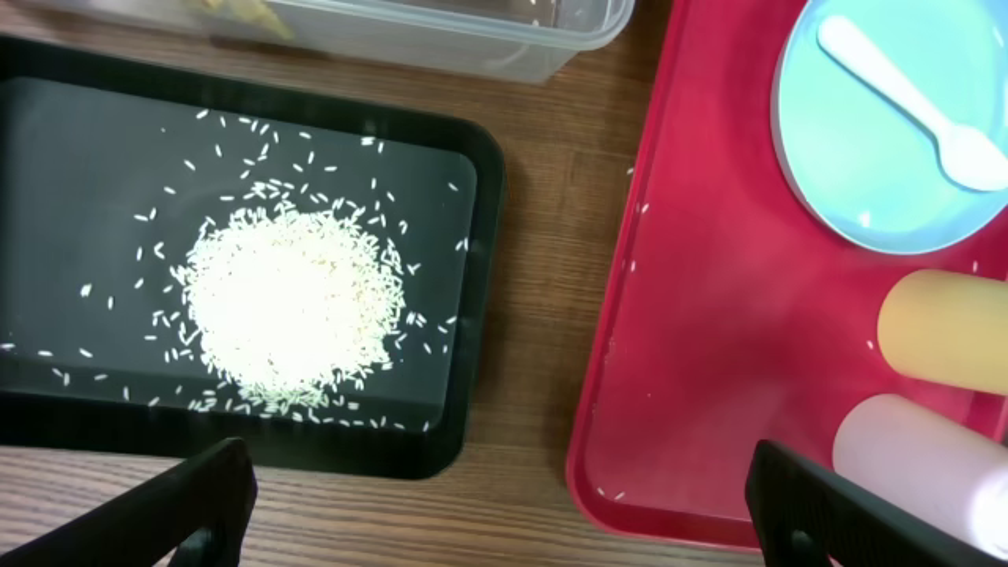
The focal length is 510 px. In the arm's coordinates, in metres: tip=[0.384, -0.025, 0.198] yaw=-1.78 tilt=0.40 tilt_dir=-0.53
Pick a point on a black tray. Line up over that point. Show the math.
Black tray: at (103, 133)
Spot straight below the gripper: (456, 314)
Offset right in the picture ≈ -0.183 m
Offset up in the picture ≈ 0.096 m
Picture right, in the arm's axes = (cos(yaw), sin(yaw)) = (cos(-1.78), sin(-1.78)) = (-0.208, -0.978)
Picture up, in the arm's axes = (-sin(yaw), cos(yaw)) = (0.978, -0.208)
Move = offset right × picture right + offset up × picture up = -0.183 × (-0.208, -0.978) + 0.096 × (0.978, -0.208) = (0.132, 0.159) m
Target = tip + move = (0.384, -0.025) + (0.132, 0.159) = (0.516, 0.134) m
Length of the move = √(0.132² + 0.159²) = 0.207 m
Lined up before moving (within 0.02 m)? 0.207 ≥ 0.02, so no
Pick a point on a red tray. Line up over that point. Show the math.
Red tray: at (736, 361)
Spot straight below the gripper: (456, 314)
Offset right in the picture ≈ 0.179 m
Offset up in the picture ≈ -0.031 m
Picture right, in the arm's axes = (cos(yaw), sin(yaw)) = (cos(-1.78), sin(-1.78)) = (-0.208, -0.978)
Picture up, in the arm's axes = (-sin(yaw), cos(yaw)) = (0.978, -0.208)
Move = offset right × picture right + offset up × picture up = 0.179 × (-0.208, -0.978) + (-0.031) × (0.978, -0.208) = (-0.068, -0.169) m
Target = tip + move = (0.384, -0.025) + (-0.068, -0.169) = (0.316, -0.194) m
Length of the move = √((-0.068)² + (-0.169)²) = 0.182 m
Lined up before moving (within 0.02 m)? 0.182 ≥ 0.02, so no
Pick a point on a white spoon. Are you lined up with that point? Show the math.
White spoon: at (974, 163)
Spot straight below the gripper: (456, 314)
Offset right in the picture ≈ 0.330 m
Offset up in the picture ≈ 0.098 m
Picture right, in the arm's axes = (cos(yaw), sin(yaw)) = (cos(-1.78), sin(-1.78)) = (-0.208, -0.978)
Picture up, in the arm's axes = (-sin(yaw), cos(yaw)) = (0.978, -0.208)
Move = offset right × picture right + offset up × picture up = 0.330 × (-0.208, -0.978) + 0.098 × (0.978, -0.208) = (0.027, -0.343) m
Target = tip + move = (0.384, -0.025) + (0.027, -0.343) = (0.411, -0.368) m
Length of the move = √(0.027² + (-0.343)²) = 0.344 m
Lined up (within 0.02 m)? 0.344 ≥ 0.02, so no
